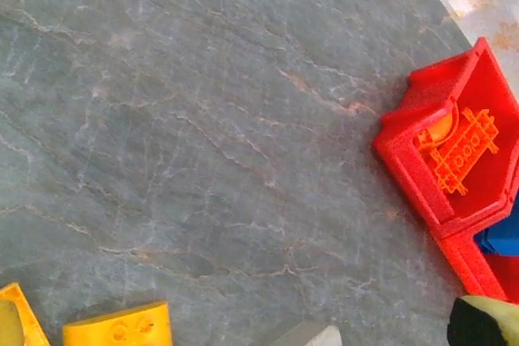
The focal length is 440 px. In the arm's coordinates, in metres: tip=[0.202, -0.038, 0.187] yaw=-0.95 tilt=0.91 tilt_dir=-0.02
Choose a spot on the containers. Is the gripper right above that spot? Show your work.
Containers: at (399, 141)
Going straight down, the gripper lands at: (31, 287)
Error right in the image ≈ 0.294 m
Error up in the image ≈ 0.118 m
Image right, in the arm's axes = (cos(yaw), sin(yaw)) = (cos(-0.95), sin(-0.95)) = (0.582, -0.813)
Image up, in the arm's axes = (-sin(yaw), cos(yaw)) = (0.813, 0.582)
Move = error right × image right + error up × image up = 0.294 × (0.582, -0.813) + 0.118 × (0.813, 0.582) = (0.267, -0.170) m
Target = tip + move = (0.202, -0.038) + (0.267, -0.170) = (0.469, -0.208) m
Length of the move = √(0.267² + (-0.170)²) = 0.317 m
Lined up (within 0.02 m)? 0.317 ≥ 0.02, so no
